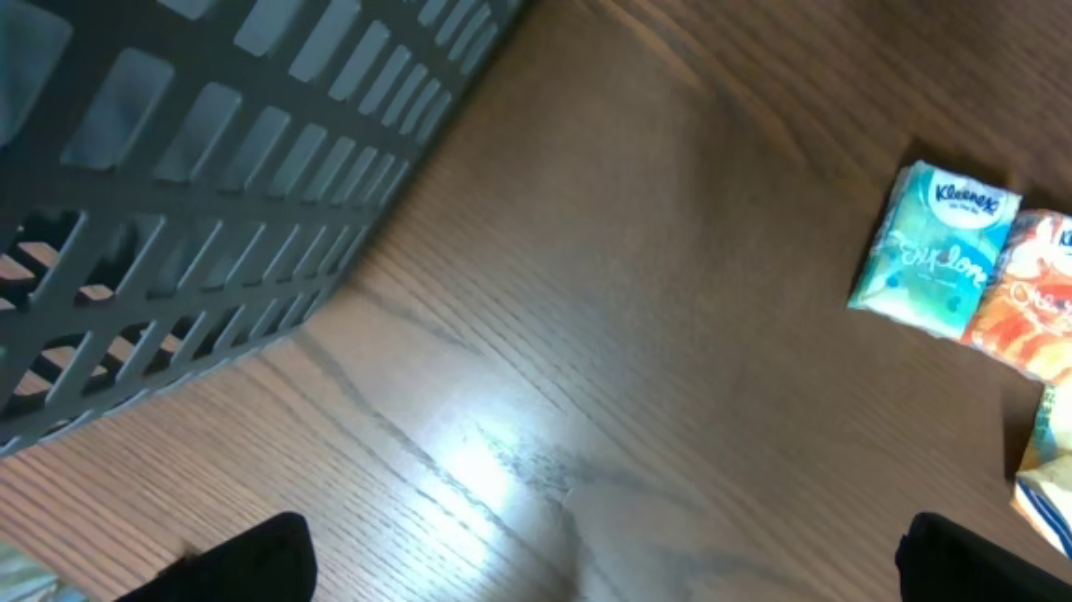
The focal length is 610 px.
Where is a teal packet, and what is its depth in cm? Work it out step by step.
Pixel: (951, 215)
Opposite edges: (908, 323), (963, 176)
Apparent span = √((963 - 908)² + (323 - 176)²) = 157 px
Actual span ≈ 7.3 cm
Distance = focal length × actual span / apparent span = 610 × 7.3 / 157 = 28.4 cm
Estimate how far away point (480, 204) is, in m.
0.33
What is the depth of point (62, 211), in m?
0.13
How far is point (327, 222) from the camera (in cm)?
24.3
